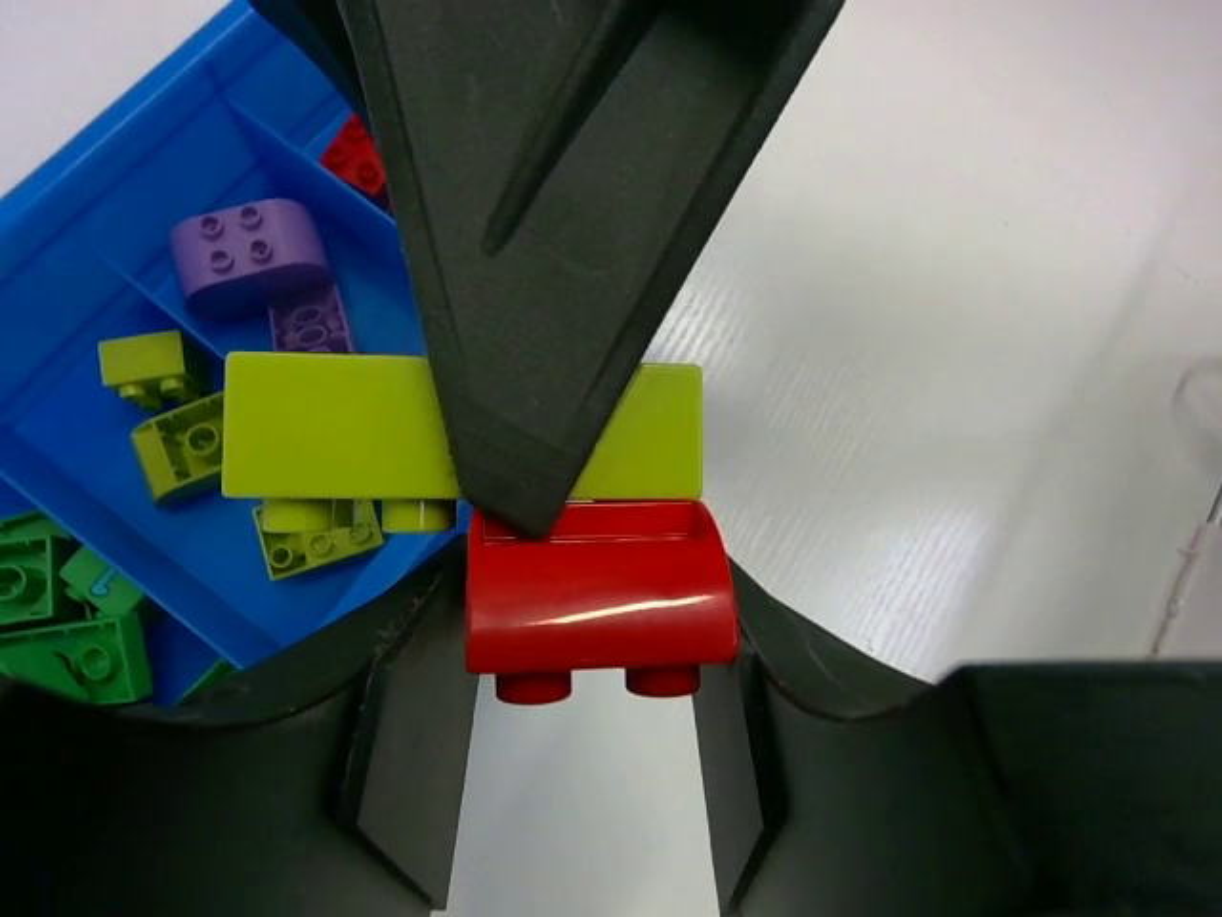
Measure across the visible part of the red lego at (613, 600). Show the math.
Physical size ≈ 3.4 cm
Opposite edges: (468, 608), (731, 594)
Apparent size = √((731 − 468)² + (608 − 594)²) = 263 px
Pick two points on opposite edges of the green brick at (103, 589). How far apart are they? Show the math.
Physical size ≈ 3.2 cm
Opposite edges: (66, 563), (132, 610)
Apparent size = √((132 − 66)² + (610 − 563)²) = 81 px
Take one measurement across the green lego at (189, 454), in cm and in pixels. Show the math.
Physical size ≈ 3.6 cm
Opposite edges: (174, 409), (201, 489)
Apparent size = √((201 − 174)² + (489 − 409)²) = 84 px
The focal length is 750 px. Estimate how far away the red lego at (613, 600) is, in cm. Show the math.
Distance = focal length × physical size / apparent size = 750 × 3.4 / 263 = 9.7 cm
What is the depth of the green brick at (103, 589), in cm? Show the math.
Distance = focal length × physical size / apparent size = 750 × 3.2 / 81 = 29.6 cm
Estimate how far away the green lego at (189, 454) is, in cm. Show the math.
Distance = focal length × physical size / apparent size = 750 × 3.6 / 84 = 32.1 cm
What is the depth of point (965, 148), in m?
0.413
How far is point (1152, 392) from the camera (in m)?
0.391
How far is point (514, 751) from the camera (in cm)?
31.9
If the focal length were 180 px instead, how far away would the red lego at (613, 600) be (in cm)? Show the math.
Distance = focal length × physical size / apparent size = 180 × 3.4 / 263 = 2.3 cm
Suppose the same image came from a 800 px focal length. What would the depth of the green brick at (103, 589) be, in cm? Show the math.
Distance = focal length × physical size / apparent size = 800 × 3.2 / 81 = 31.6 cm
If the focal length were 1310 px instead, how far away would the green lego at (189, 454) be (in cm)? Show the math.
Distance = focal length × physical size / apparent size = 1310 × 3.6 / 84 = 56.1 cm
